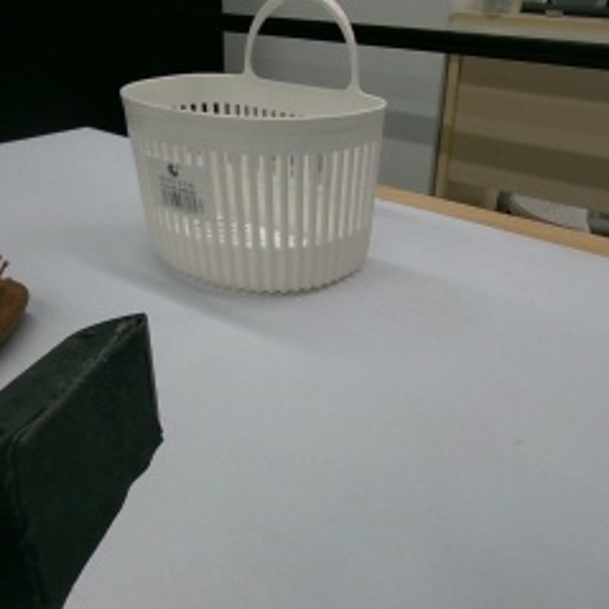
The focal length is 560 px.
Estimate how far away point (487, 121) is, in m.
1.414
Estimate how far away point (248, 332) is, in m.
0.283
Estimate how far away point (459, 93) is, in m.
1.419
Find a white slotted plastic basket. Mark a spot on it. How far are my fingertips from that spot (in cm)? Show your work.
Where the fingertips would meet: pixel (391, 335), depth ≈ 11.2 cm
White slotted plastic basket: pixel (250, 189), depth ≈ 28.4 cm
Forward = object depth − fingertip depth = 28.4 − 11.2 = 17.2 cm
Right of the fingertips ≈ -5.8 cm
Down from the fingertips ≈ -6.5 cm
Total distance = √(forward² + right² + down²) = √(17.2² + (-5.8)² + (-6.5)²) = 19.3 cm
